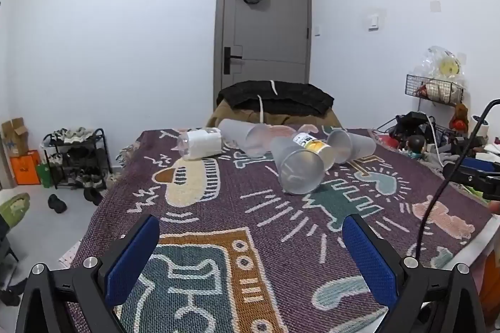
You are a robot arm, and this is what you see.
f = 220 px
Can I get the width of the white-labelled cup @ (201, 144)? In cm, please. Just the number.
7.3
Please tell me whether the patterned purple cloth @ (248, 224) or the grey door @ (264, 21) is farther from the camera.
grey door
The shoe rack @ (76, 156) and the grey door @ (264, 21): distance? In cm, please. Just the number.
204.8
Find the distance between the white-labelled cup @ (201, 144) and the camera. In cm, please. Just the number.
51.5
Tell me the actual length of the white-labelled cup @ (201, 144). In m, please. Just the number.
0.114
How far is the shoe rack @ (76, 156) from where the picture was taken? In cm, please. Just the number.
149.7
